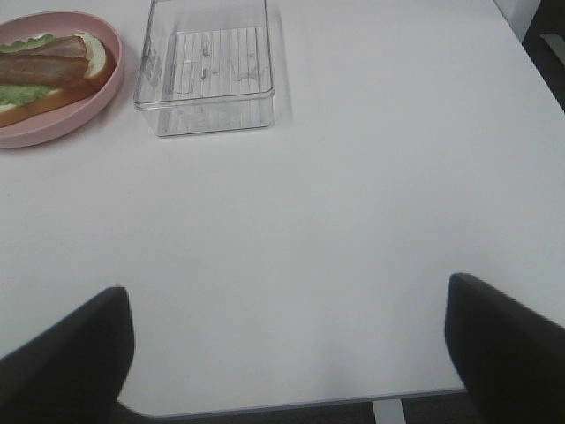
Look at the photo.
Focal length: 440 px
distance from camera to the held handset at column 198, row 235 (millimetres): No held handset in this image
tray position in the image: column 207, row 71
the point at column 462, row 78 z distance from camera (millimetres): 467
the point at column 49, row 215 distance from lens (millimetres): 401
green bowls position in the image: Not in frame
